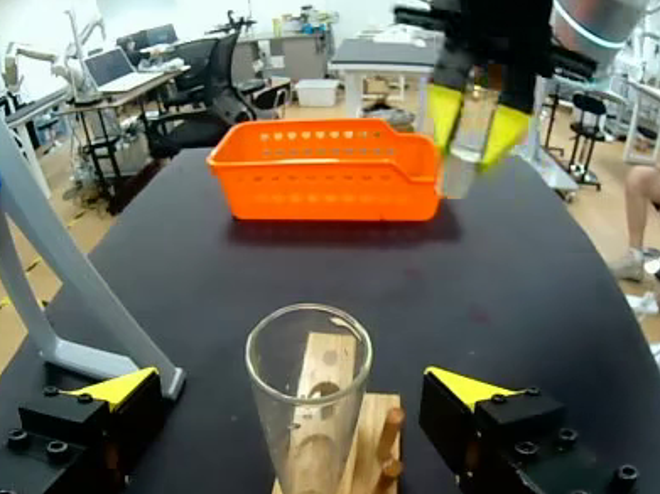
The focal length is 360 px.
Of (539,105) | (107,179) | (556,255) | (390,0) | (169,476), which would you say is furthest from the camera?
(390,0)

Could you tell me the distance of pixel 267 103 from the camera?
1849 mm

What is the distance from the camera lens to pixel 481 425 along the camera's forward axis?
0.07m

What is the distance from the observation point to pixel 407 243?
0.41 metres

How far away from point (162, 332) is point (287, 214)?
214 millimetres

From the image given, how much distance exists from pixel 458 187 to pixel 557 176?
2.36 m

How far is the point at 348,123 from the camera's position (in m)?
0.50

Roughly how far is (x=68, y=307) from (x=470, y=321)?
433mm

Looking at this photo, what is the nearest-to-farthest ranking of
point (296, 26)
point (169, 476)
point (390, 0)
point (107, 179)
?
1. point (169, 476)
2. point (107, 179)
3. point (296, 26)
4. point (390, 0)

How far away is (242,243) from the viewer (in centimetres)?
41.9

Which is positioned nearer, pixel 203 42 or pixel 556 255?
pixel 556 255

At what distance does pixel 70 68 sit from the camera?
1.82 m

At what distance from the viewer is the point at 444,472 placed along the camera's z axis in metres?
0.21

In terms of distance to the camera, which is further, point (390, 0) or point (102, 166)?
point (390, 0)

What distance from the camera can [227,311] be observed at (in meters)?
0.34

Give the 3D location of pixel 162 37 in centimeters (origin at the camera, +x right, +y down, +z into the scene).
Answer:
(-245.1, -321.3, 433.6)

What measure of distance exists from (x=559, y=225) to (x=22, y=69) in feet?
10.36

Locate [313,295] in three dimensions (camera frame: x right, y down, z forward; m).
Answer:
(-0.016, 0.049, 0.353)

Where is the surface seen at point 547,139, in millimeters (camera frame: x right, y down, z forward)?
(1862, -888, 2528)

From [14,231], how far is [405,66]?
2.80 m

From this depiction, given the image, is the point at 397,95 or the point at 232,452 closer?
the point at 232,452

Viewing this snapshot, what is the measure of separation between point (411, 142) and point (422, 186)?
134 millimetres

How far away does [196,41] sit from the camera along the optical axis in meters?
3.02
